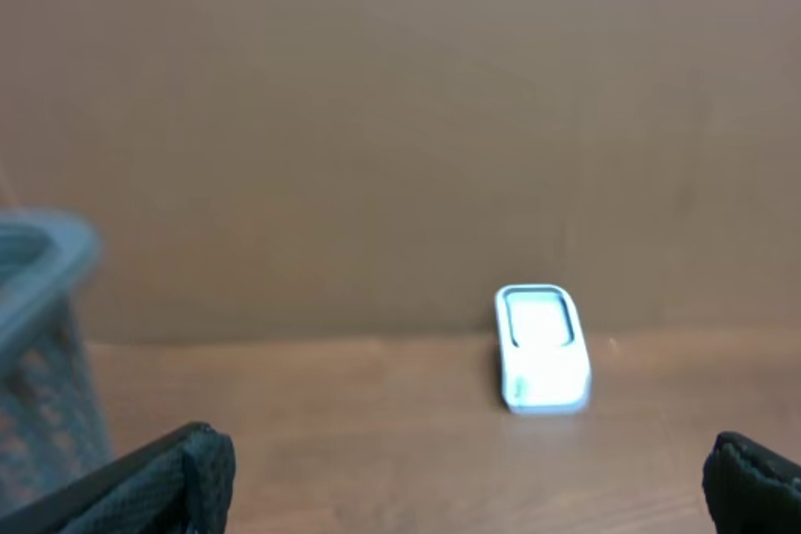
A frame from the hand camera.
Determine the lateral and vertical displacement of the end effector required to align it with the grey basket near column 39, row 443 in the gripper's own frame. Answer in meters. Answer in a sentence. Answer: Go 0.212 meters to the left and 0.111 meters down.
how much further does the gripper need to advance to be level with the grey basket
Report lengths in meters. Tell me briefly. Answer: 0.115 meters.
